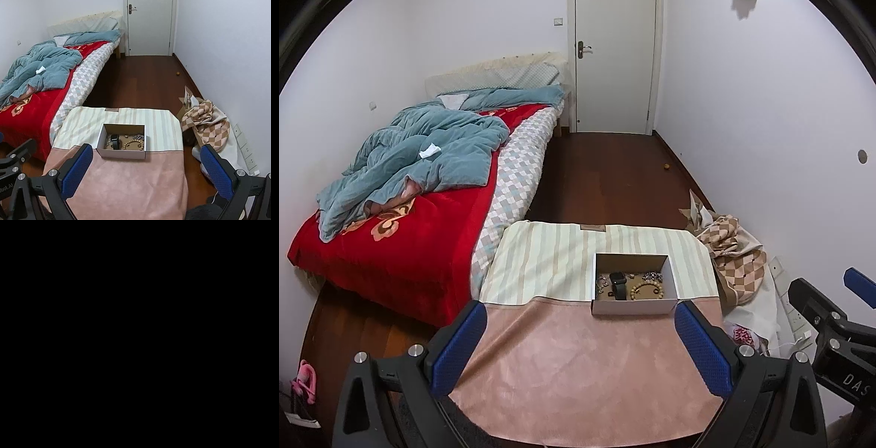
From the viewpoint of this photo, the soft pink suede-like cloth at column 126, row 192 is 0.38 m away.
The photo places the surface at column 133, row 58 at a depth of 2.32 m.
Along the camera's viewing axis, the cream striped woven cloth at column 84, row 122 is 0.62 m out.
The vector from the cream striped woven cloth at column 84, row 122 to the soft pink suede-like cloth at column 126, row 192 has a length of 0.39 m.
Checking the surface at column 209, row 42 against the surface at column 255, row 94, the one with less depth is the surface at column 255, row 94.
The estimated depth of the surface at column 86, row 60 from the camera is 1.13 m.
